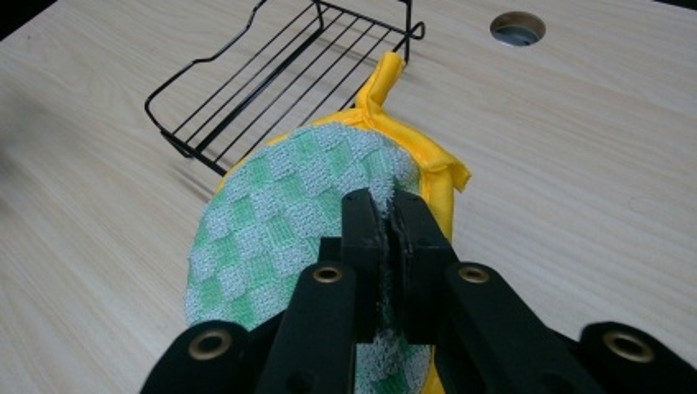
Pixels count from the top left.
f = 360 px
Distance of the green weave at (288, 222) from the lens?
About 123mm.
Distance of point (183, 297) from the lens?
About 265mm.
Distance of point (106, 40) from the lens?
About 428mm.
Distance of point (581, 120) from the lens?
About 284mm.
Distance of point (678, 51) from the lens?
About 300mm.
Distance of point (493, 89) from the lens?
About 311mm.
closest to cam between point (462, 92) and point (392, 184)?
Point (392, 184).
